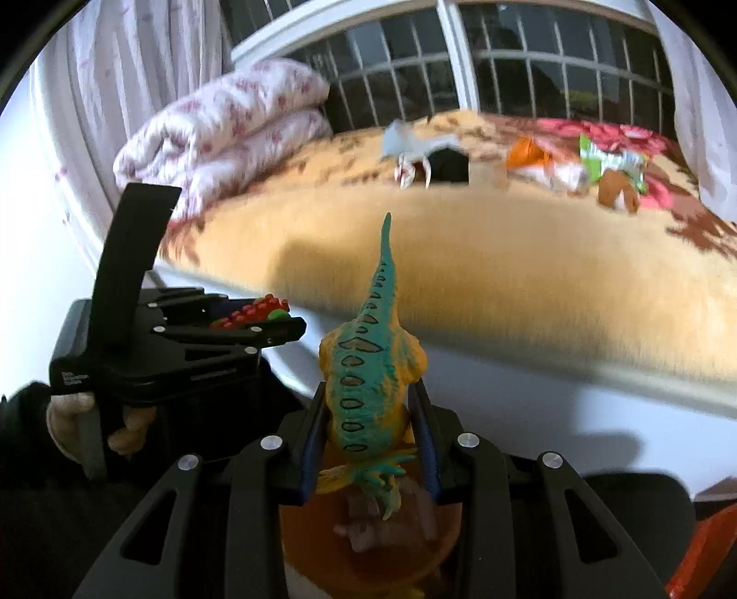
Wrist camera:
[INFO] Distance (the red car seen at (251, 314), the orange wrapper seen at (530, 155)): 34 centimetres.
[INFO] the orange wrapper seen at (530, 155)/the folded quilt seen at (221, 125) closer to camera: The orange wrapper.
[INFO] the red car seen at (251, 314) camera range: 19 centimetres.
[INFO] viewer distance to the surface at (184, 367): 11 centimetres.
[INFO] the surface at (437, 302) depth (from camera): 18 centimetres.
